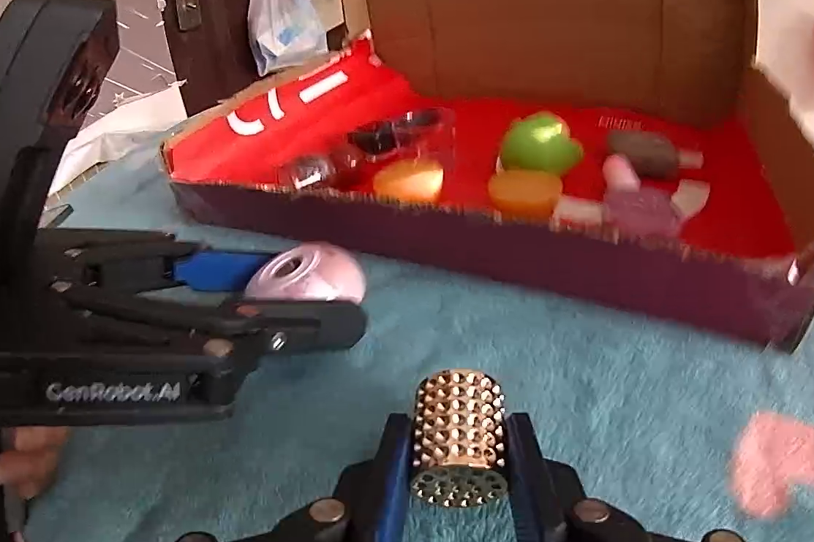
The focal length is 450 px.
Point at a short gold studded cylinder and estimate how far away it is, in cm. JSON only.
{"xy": [456, 405], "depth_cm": 11.5}
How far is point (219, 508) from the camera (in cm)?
12.1
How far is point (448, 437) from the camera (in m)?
0.11
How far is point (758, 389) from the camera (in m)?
0.14
